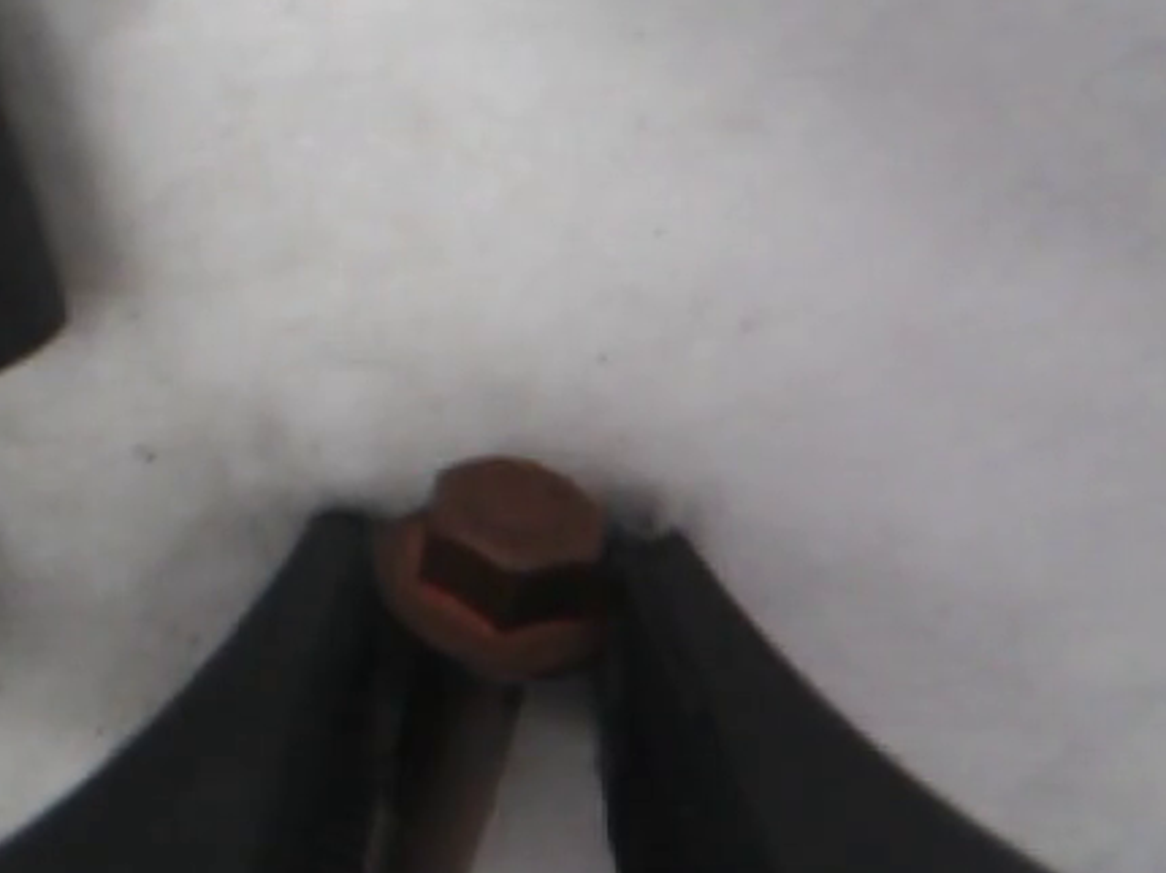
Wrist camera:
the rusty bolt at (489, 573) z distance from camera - 4.0 in.
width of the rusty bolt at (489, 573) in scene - 0.7 in.
